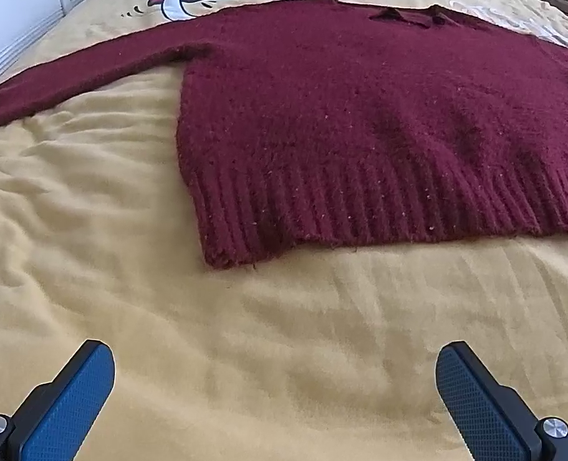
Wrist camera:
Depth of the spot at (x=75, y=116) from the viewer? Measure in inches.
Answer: I'd estimate 11.5 inches.
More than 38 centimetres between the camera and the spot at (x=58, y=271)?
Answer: no
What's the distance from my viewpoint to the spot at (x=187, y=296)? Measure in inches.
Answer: Looks like 7.1 inches.
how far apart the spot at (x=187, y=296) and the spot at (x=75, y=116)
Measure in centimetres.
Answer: Approximately 22.1 centimetres.
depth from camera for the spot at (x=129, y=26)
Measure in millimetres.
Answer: Its depth is about 456 millimetres.
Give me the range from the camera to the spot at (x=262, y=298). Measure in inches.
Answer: 7.0 inches, roughly.
